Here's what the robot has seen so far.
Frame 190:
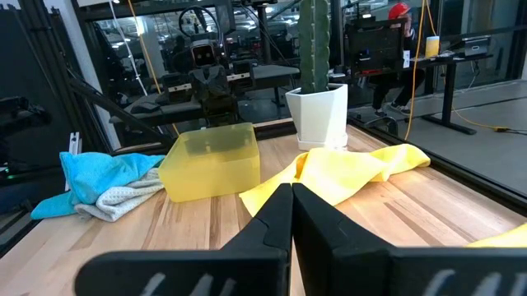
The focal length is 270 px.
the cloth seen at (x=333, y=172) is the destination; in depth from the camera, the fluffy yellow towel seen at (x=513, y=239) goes farther
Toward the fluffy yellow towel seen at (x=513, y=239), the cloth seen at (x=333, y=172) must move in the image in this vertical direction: down.
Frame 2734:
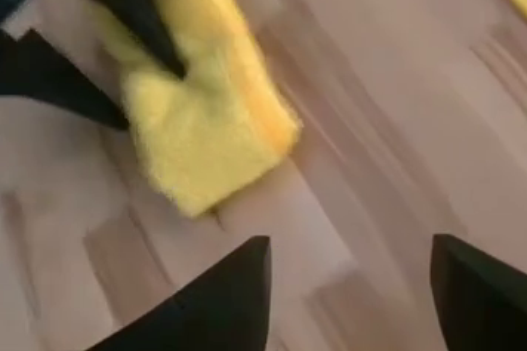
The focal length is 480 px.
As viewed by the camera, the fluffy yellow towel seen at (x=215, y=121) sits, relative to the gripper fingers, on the left.
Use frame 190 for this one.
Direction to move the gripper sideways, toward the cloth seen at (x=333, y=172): right.
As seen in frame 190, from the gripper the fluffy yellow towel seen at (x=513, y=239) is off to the right.
